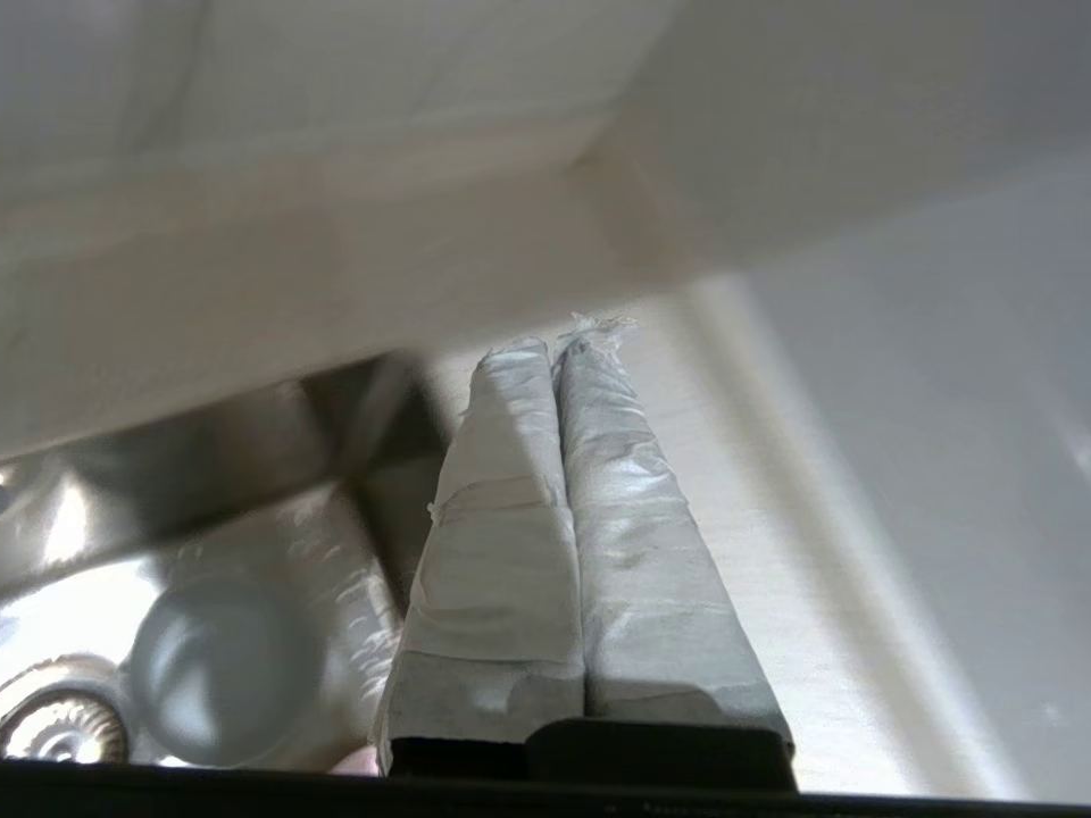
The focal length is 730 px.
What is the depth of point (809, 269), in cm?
41.4
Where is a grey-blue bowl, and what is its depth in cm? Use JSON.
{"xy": [221, 670], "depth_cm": 51.2}
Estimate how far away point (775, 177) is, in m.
0.407
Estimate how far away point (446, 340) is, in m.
0.407
